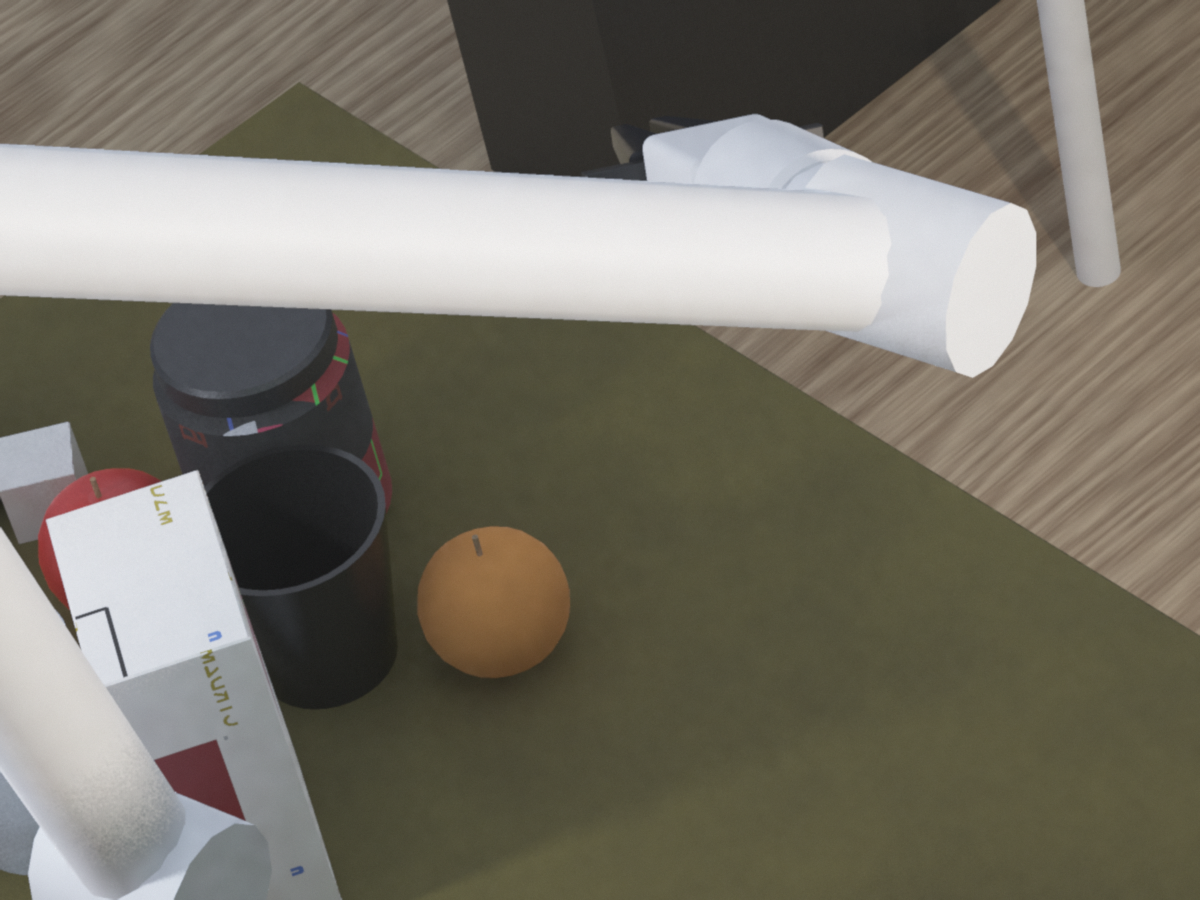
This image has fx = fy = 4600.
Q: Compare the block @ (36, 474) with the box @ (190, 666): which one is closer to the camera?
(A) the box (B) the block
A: A
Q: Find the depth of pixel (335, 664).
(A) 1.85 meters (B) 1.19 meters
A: A
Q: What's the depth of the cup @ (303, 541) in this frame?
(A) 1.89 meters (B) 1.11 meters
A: A
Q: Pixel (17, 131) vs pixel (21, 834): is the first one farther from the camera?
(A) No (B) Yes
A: B
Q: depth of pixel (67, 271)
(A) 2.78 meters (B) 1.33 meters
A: B
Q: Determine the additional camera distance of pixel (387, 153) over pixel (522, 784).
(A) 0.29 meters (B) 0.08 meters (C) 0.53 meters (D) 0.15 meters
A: A
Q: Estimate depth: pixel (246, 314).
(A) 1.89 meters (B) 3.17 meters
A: A
